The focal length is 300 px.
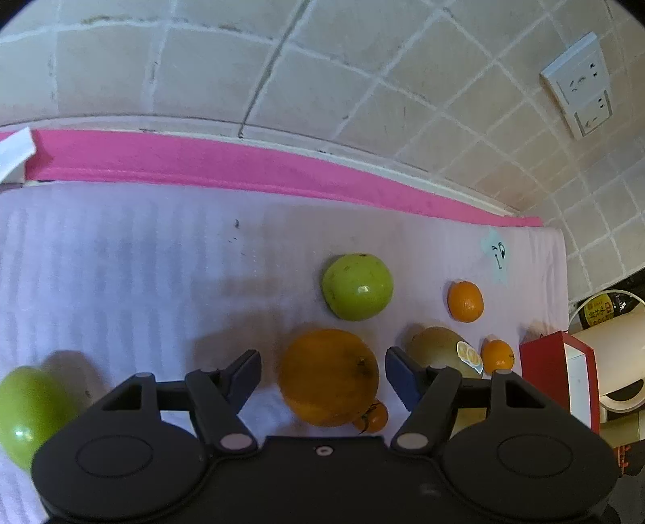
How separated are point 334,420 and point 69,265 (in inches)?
6.76

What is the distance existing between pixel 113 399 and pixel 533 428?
0.117m

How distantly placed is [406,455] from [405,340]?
185 mm

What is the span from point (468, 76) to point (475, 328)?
246 mm

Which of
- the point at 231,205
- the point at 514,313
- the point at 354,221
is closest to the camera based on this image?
the point at 231,205

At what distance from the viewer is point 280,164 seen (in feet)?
0.691

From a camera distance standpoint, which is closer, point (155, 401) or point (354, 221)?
point (155, 401)

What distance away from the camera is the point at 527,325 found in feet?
1.209

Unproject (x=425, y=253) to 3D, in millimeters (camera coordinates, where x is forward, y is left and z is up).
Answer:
(285, -99, 29)

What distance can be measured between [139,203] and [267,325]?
0.112 metres

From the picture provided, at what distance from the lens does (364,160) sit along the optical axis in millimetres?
266

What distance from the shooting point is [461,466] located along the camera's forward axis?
0.049 m

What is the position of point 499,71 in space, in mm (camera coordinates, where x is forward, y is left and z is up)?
(172, -146, 176)

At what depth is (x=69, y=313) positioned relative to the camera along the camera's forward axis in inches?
4.66

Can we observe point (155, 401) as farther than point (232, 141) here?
No

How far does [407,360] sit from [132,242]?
0.525 ft

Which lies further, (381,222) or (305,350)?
(381,222)

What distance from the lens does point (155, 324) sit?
0.144 meters

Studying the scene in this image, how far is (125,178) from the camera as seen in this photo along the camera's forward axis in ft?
0.505

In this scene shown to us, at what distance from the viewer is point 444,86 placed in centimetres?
19.1

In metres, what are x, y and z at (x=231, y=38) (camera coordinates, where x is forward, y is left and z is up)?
(0.126, 0.054, 0.142)

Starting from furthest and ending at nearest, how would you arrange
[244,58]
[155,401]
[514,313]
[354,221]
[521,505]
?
[514,313] → [354,221] → [244,58] → [155,401] → [521,505]

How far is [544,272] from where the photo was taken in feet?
1.303
